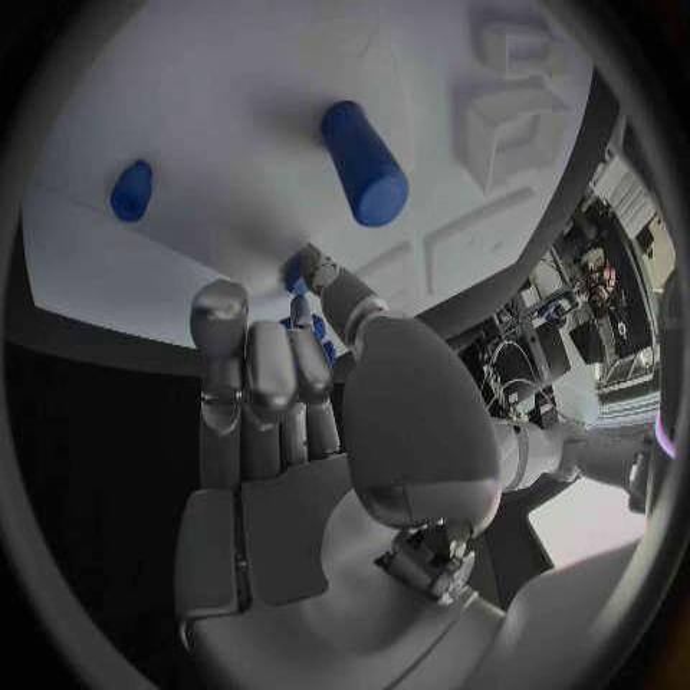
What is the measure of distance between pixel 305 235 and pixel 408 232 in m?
0.076

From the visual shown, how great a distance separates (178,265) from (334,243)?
100mm

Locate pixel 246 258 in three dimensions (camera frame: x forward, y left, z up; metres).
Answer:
(0.102, 0.055, 0.041)

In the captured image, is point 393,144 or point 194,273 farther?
point 194,273

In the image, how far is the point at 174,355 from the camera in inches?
6.90

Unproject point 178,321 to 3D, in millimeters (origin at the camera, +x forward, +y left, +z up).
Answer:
(128, 135, 16)

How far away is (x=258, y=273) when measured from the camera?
118 mm

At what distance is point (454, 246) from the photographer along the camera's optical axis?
0.144 metres

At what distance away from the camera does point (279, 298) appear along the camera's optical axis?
0.497ft

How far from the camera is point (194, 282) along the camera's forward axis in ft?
0.342

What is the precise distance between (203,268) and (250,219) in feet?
0.154

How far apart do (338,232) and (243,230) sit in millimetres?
56

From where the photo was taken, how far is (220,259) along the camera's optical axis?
9.3 cm

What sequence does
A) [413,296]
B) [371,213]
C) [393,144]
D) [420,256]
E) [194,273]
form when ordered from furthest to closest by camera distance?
1. [413,296]
2. [420,256]
3. [194,273]
4. [393,144]
5. [371,213]

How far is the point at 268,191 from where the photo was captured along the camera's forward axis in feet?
0.240

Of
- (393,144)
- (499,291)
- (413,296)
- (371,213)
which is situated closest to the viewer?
(371,213)

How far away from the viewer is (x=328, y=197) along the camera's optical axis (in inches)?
3.46

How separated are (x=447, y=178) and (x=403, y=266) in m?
0.069

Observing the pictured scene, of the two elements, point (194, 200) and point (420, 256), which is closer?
point (194, 200)

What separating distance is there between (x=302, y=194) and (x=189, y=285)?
91 millimetres

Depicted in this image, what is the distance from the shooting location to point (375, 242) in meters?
0.130

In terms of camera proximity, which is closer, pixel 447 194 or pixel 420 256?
pixel 447 194

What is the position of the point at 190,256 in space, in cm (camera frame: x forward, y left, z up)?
(8.1, 8.0, 3.8)
